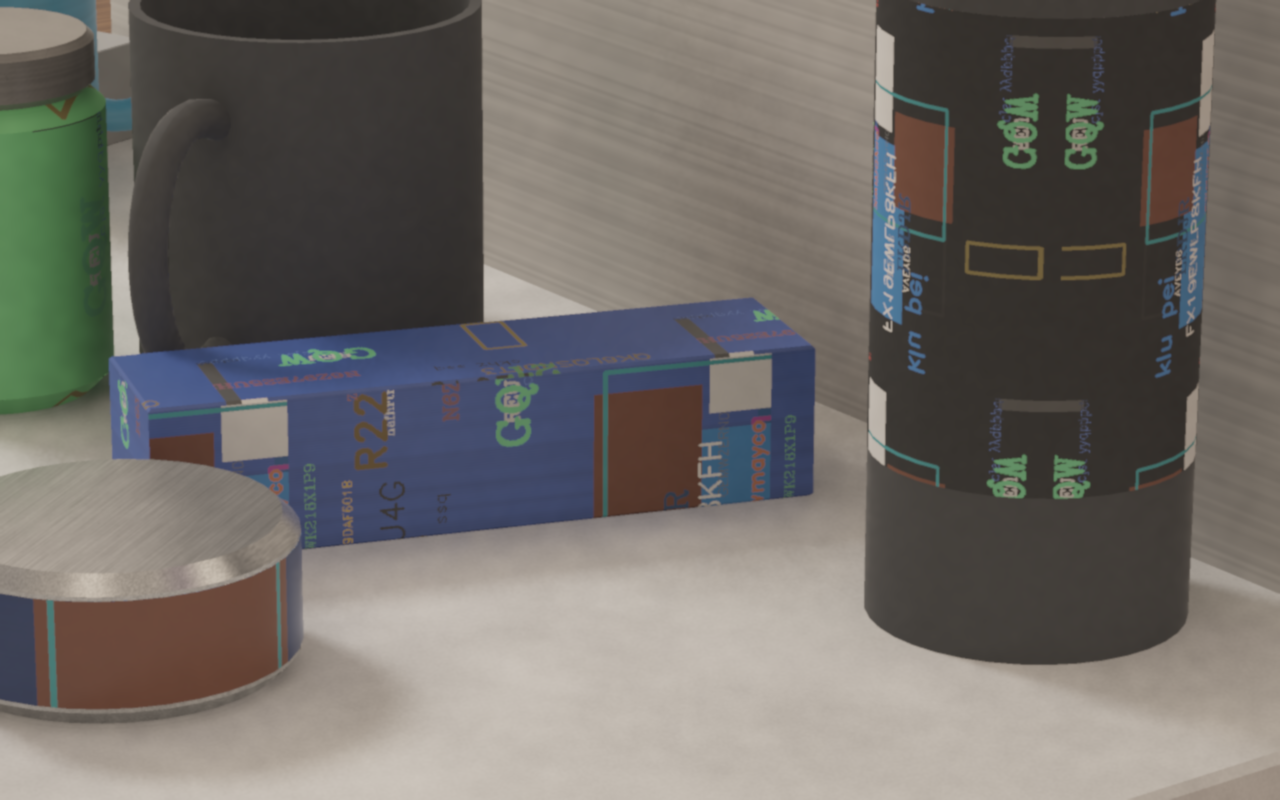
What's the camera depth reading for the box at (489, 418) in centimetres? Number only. 108.8
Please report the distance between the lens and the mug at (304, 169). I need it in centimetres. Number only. 112.2
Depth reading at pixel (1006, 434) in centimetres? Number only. 99.7
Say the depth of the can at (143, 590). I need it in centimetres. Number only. 96.6
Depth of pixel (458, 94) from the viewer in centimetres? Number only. 114.1
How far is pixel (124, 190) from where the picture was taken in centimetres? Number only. 139.5
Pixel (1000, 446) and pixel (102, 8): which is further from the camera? pixel (102, 8)
